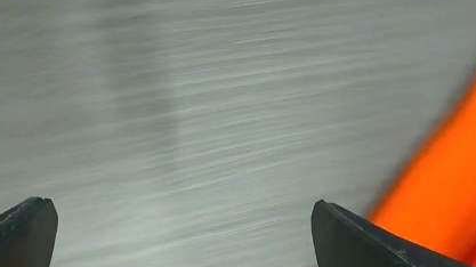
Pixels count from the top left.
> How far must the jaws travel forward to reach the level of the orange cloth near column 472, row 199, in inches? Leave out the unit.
4.4
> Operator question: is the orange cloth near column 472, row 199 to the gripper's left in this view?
no
